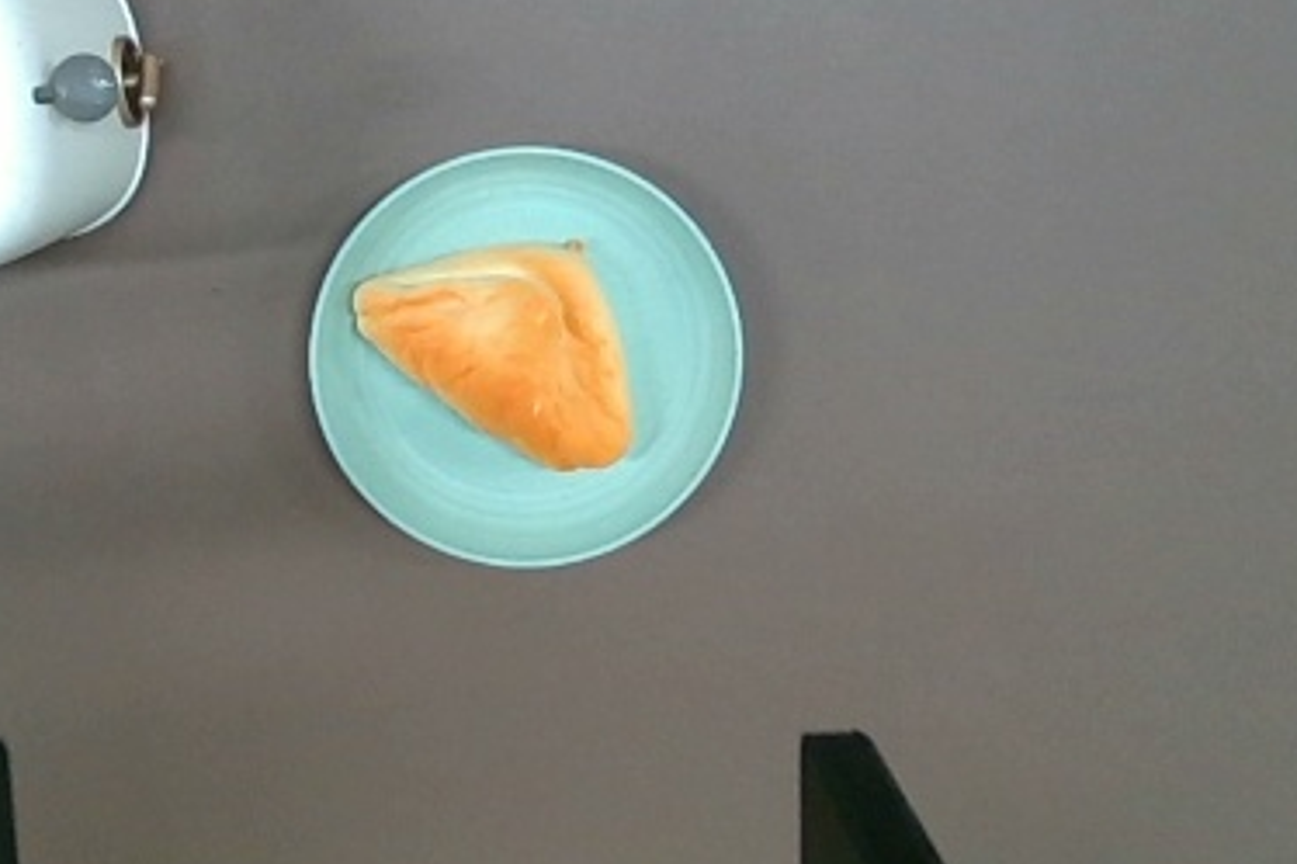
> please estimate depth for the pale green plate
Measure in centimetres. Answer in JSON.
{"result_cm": 62.1}
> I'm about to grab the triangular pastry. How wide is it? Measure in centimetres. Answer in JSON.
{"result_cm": 9.5}
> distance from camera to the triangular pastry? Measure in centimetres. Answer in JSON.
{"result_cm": 59.1}
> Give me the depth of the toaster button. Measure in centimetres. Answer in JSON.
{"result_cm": 47.4}
